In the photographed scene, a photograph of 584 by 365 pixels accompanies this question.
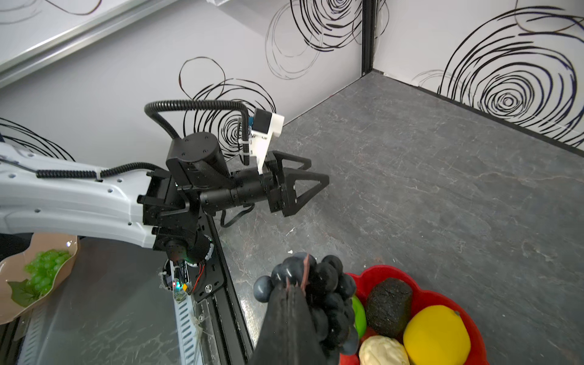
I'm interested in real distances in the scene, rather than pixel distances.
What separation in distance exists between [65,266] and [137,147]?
0.332m

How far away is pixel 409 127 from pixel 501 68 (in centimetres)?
21.7

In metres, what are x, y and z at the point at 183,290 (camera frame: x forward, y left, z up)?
(0.431, 0.216, -0.215)

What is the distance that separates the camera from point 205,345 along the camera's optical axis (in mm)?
374

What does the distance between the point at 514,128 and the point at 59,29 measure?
3.217ft

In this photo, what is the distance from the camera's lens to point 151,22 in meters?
0.454

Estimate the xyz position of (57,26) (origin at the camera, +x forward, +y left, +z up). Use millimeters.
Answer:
(394, 444, 280)

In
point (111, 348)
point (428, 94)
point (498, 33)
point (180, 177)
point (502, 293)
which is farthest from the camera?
point (428, 94)

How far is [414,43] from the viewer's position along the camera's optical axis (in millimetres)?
624

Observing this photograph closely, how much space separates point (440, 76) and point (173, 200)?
29.86 inches

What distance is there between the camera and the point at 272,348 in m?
0.061

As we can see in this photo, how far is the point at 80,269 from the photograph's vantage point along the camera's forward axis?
0.560 metres

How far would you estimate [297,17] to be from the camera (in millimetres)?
592

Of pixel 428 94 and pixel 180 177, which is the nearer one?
pixel 180 177

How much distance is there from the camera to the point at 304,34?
627 millimetres

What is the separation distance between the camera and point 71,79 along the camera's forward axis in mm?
445

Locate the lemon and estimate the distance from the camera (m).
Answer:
(435, 335), 0.252 m

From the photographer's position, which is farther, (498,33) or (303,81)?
(303,81)
